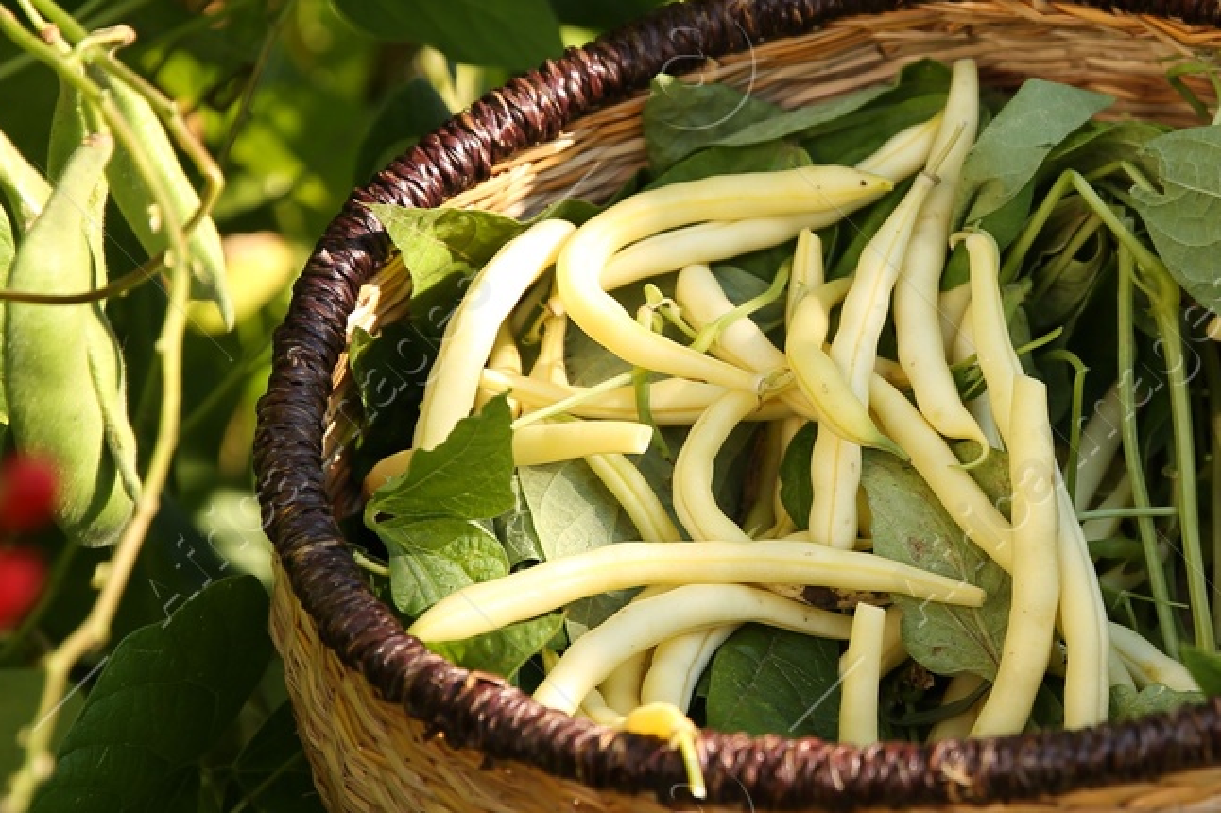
Along its longest axis, the yellow wax bean located at (x=675, y=570) measures 13.1 centimeters.
